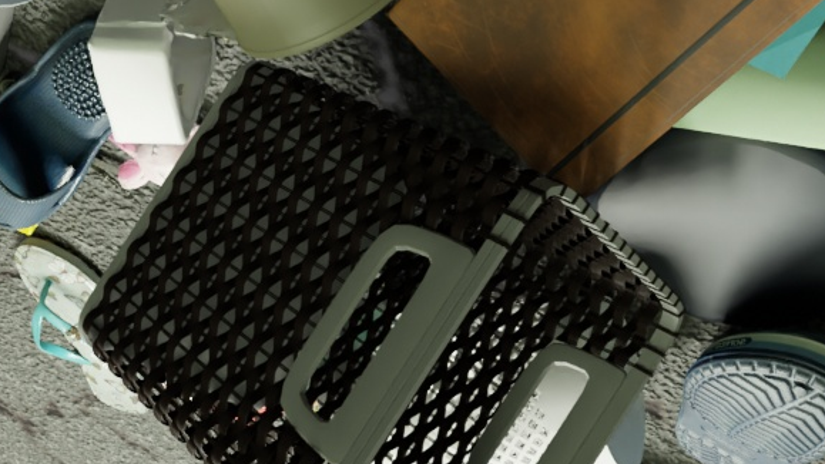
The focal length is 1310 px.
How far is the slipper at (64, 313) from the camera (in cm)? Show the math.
Opposite edges: (46, 239), (107, 405)
Actual size parallel to the image plane ≈ 17.9 cm
Apparent size = √((107 − 46)² + (405 − 239)²) = 177 px
Depth = focal length × actual size ÷ apparent size = 1310 × 17.9 ÷ 177 = 132.5 cm
